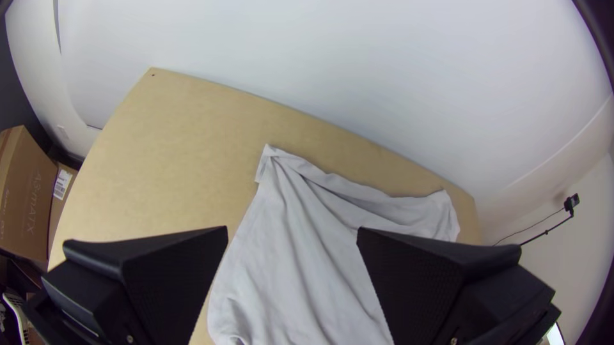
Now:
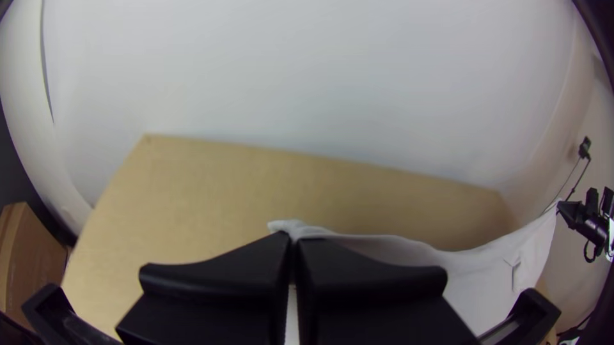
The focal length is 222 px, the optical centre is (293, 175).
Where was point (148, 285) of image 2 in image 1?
on the gripper
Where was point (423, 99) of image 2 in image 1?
[425, 93]
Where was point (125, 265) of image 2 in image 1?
[120, 195]
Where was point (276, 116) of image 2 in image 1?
[279, 72]
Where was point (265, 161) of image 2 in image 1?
[260, 111]
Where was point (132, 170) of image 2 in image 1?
[134, 105]
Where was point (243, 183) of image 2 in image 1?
[235, 130]
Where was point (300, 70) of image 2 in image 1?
[312, 36]
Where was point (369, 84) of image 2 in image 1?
[377, 65]
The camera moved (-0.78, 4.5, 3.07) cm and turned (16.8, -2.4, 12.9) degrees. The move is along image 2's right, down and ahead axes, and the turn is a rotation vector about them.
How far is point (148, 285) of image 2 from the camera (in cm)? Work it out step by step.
Same point in image 1: it moves with the camera, so can't triangulate
Estimated depth ≈ 3.7 cm
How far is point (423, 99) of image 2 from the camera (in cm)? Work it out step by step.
Same point in image 1: (425, 93)
Lens distortion: too large to triangulate
Estimated depth ≈ 41.7 cm
